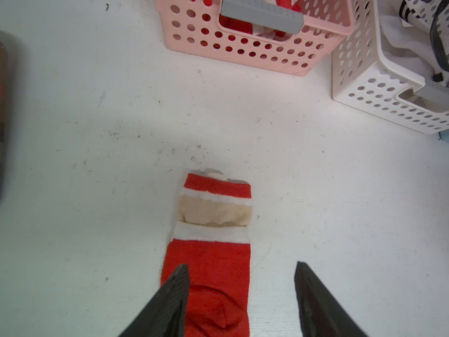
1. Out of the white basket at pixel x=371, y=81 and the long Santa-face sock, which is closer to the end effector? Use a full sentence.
Looking at the white basket at pixel x=371, y=81 and the long Santa-face sock, the one closer to the robot's fingers is the long Santa-face sock.
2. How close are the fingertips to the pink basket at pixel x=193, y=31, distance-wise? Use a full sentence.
The pink basket at pixel x=193, y=31 lies roughly 8.7 inches from the fingertips.
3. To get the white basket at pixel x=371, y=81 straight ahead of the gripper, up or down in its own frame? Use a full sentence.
For pointing at the white basket at pixel x=371, y=81, the required vertical shift in the gripper's frame is up.
